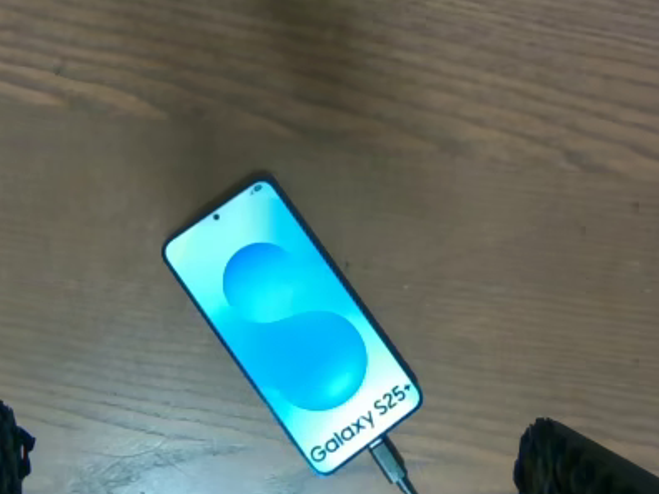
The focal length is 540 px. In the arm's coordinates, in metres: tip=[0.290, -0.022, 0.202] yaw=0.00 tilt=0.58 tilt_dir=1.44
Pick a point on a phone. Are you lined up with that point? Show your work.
Phone: at (293, 325)
Going straight down, the gripper lands at: (237, 365)
Error right in the picture ≈ 0.030 m
Error up in the picture ≈ 0.023 m
Picture right, in the arm's axes = (cos(yaw), sin(yaw)) = (cos(0.00), sin(0.00)) = (1.000, 0.000)
Picture up, in the arm's axes = (-sin(yaw), cos(yaw)) = (0.000, 1.000)
Move = error right · picture right + error up · picture up = 0.030 · (1.000, 0.000) + 0.023 · (0.000, 1.000) = (0.030, 0.023) m
Target = tip + move = (0.290, -0.022) + (0.030, 0.023) = (0.320, 0.001) m
Distance to move = √(0.030² + 0.023²) = 0.038 m
Lined up (within 0.02 m)? 0.038 ≥ 0.02, so no
